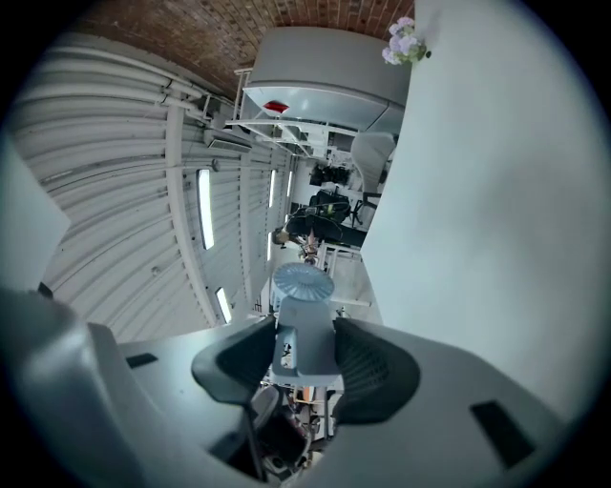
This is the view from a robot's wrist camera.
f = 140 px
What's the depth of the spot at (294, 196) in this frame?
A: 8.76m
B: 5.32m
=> B
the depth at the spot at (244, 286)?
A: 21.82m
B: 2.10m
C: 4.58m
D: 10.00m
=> C
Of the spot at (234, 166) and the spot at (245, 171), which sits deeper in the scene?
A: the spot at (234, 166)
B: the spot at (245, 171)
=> B
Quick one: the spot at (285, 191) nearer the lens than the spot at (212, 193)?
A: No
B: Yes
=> A
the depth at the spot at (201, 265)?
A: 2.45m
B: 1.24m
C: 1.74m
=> A
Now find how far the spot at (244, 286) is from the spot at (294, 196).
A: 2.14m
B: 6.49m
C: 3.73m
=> C
